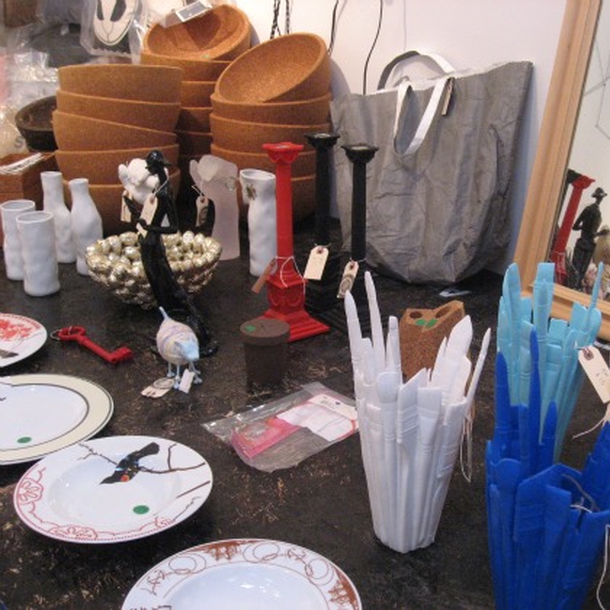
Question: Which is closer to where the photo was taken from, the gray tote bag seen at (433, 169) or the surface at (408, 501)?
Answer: The surface at (408, 501).

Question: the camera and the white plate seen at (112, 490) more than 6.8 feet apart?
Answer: No.

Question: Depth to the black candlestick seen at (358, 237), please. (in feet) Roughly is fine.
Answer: 6 feet.

